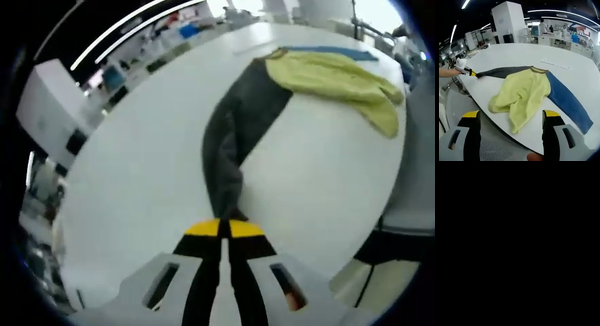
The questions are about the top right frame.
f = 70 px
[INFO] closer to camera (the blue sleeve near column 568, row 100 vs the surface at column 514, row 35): The blue sleeve near column 568, row 100
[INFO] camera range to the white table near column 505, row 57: 30 in
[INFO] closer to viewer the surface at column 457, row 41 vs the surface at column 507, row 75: The surface at column 507, row 75
